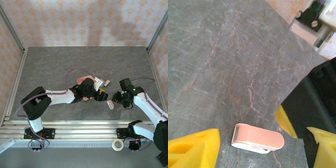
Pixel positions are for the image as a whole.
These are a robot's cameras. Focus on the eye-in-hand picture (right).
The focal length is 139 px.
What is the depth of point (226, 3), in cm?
32.8
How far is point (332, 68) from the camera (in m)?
0.108
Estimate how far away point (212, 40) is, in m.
0.255
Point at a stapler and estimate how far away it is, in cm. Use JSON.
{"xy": [258, 138], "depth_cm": 17.7}
